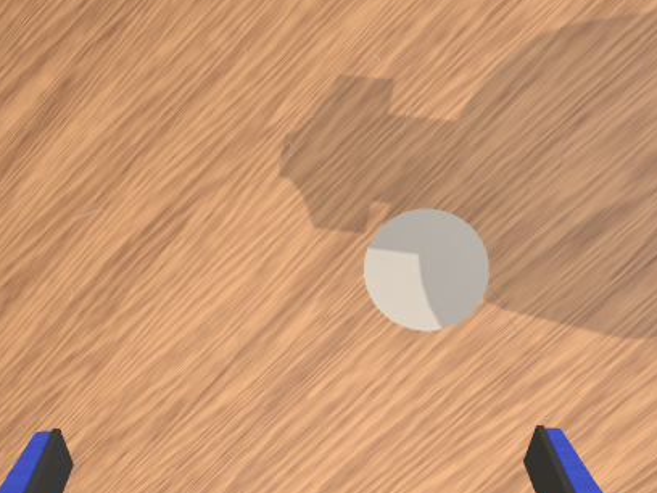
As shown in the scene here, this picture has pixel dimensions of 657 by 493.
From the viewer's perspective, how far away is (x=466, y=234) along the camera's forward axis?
0.709 feet

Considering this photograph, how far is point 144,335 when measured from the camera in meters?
0.27

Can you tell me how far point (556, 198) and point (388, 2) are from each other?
0.12m

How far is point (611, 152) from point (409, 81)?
0.09 meters

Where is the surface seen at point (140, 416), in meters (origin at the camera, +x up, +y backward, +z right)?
(-0.087, -0.274, -0.096)

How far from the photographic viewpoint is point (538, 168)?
9.62 inches

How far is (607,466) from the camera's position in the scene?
24.2cm

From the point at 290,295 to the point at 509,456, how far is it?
4.85 inches

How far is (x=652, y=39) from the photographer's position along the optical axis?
0.24 m

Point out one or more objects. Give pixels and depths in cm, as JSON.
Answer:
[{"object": "cylinder", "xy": [425, 269], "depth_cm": 21.9}]

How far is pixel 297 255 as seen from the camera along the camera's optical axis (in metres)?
0.26

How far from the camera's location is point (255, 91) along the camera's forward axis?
0.26 m

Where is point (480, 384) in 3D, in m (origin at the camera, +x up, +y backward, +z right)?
(-0.062, -0.249, 0.069)

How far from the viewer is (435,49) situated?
0.25 metres

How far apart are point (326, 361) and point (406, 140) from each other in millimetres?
110
